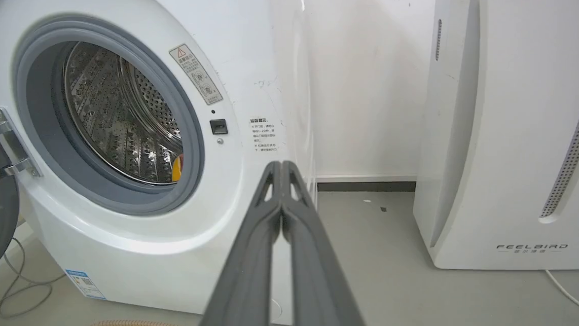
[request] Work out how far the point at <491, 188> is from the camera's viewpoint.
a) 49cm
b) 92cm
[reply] a
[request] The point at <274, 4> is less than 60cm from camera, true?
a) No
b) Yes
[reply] b
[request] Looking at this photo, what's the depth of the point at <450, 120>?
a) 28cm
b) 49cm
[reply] b
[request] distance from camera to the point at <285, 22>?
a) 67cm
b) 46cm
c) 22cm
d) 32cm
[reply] d
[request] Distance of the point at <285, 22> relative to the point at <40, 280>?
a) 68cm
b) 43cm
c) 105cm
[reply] c
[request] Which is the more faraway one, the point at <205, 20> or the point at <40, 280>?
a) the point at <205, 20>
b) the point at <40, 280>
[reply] b
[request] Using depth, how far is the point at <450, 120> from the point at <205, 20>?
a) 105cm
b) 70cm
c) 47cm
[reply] c
